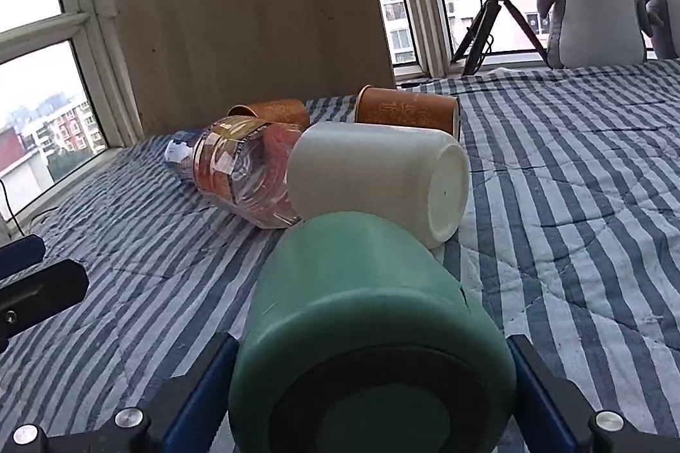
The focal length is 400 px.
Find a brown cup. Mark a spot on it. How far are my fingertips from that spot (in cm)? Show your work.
Where the fingertips would meet: at (371, 339), depth ≈ 12.9 cm
Brown cup: at (378, 105), depth ≈ 32.9 cm
Ahead = object depth − fingertip depth = 32.9 − 12.9 = 20.0 cm
Right of the fingertips ≈ 0.7 cm
Down from the fingertips ≈ -14.3 cm
Straight-line distance = √(ahead² + right² + down²) = √(20.0² + 0.7² + (-14.3)²) = 24.6 cm
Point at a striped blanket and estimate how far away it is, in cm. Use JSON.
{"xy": [675, 224], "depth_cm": 19.1}
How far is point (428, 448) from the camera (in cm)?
8.9
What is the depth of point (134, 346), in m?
0.209
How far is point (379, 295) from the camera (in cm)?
8.0
